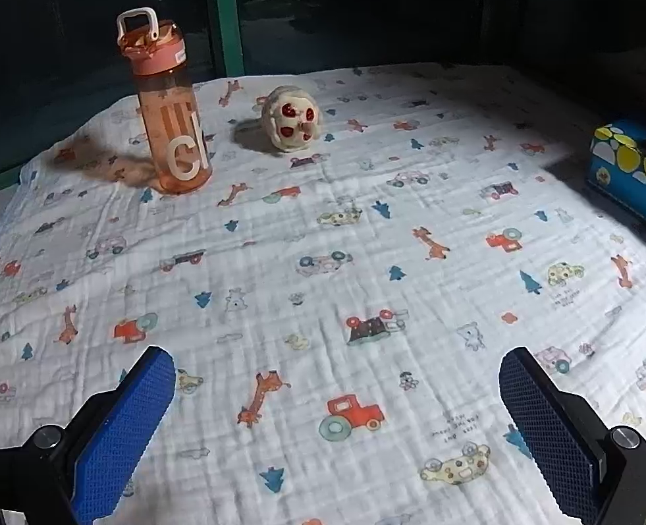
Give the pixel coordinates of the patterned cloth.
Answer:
(334, 285)

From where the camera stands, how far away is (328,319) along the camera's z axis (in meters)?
0.339

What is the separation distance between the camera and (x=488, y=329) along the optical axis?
318 mm

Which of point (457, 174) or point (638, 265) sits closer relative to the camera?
point (638, 265)

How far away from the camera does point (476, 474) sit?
228 millimetres

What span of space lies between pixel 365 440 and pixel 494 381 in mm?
108

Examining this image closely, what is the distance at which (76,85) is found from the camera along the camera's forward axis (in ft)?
1.816

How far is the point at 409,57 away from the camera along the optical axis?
0.764m

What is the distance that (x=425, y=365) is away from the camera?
0.979 ft

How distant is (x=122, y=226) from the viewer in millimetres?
449

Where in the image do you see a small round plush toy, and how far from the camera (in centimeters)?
(292, 120), 50.6 centimeters

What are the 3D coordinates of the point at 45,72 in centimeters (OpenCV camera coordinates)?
(-47.7, -31.1, 51.3)

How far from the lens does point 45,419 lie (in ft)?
0.875

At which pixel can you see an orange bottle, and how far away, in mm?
[170, 120], 430 mm

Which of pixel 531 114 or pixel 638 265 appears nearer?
pixel 638 265

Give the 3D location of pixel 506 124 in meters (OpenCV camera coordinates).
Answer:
(0.301, -0.223, 0.590)

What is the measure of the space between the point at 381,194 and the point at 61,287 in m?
0.381

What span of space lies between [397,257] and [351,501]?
9.16 inches

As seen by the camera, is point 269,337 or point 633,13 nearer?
point 269,337

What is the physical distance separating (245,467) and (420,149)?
1.488ft
